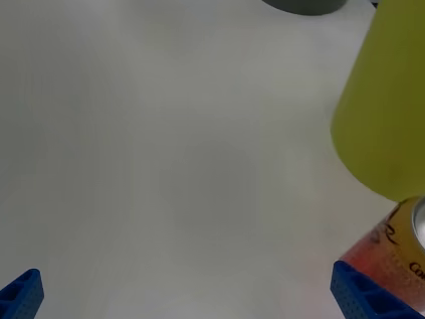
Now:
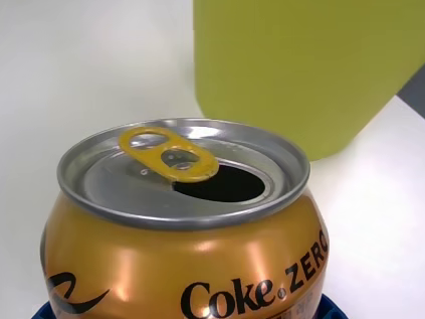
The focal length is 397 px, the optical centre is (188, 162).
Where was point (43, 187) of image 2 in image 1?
[200, 159]
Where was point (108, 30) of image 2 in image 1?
[272, 58]
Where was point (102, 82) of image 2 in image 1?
[259, 96]
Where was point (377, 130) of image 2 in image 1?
out of view
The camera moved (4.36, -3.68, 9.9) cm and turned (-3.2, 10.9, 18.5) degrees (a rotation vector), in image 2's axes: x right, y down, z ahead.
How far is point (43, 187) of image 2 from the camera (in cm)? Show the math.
Match in image 1: (200, 159)
Lens distortion: small
Corrected for the turn = (200, 159) rotated by (3.2, -10.9, -18.5) degrees = (120, 145)
Disparity in x = 120 - 43 = 77 px
Pixels from centre = 120 - 188 = -68 px
Depth = (focal length * move right - pixels from centre * move ahead) / disparity = (397 * 4.36 - (-68) * 9.9) / 77 = (1730.92 - (-673.2)) / 77 = 2404.12 / 77 = 31.2 cm
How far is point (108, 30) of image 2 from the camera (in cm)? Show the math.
Match in image 1: (272, 58)
Lens distortion: small
Corrected for the turn = (272, 58) rotated by (3.2, -10.9, -18.5) degrees = (157, 26)
Disparity in x = 157 - 108 = 49 px
Pixels from centre = 157 - 188 = -31 px
Depth = (focal length * move right - pixels from centre * move ahead) / disparity = (397 * 4.36 - (-31) * 9.9) / 49 = (1730.92 - (-306.9)) / 49 = 2037.82 / 49 = 41.6 cm
